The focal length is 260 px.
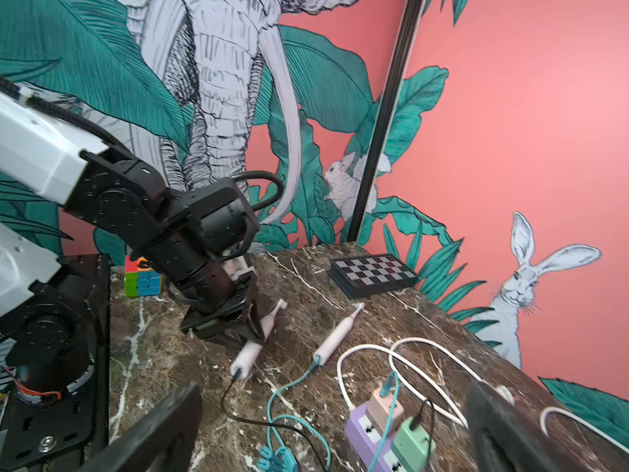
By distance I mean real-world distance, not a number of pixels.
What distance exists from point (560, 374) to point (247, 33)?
943 millimetres

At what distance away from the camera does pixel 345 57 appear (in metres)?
0.70

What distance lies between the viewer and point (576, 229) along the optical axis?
1.628 ft

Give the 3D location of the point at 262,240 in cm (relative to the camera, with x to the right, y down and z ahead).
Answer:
(-15.5, 1.4, 81.2)

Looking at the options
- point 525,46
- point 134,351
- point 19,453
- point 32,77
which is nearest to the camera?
point 19,453

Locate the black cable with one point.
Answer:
(223,397)

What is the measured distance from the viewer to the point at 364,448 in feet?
1.10

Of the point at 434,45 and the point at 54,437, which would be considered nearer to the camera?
the point at 54,437

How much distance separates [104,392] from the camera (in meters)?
0.36

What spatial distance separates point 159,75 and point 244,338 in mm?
488

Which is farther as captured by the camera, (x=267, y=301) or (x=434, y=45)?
(x=434, y=45)

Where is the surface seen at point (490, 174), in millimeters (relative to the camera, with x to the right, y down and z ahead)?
(430, -137, 617)

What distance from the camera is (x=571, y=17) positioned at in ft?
1.60

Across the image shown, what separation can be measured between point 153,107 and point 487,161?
2.447 feet

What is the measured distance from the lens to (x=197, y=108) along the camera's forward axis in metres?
0.59

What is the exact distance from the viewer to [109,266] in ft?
1.94

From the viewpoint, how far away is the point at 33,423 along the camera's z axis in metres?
0.31

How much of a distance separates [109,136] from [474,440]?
38.1 centimetres
